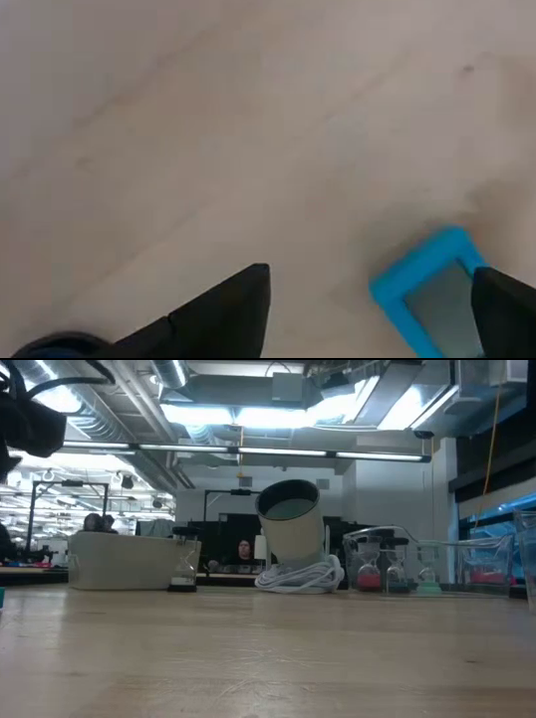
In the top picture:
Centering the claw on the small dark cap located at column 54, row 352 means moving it 0.10 m left and 0.04 m down.
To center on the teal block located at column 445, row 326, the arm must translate right.
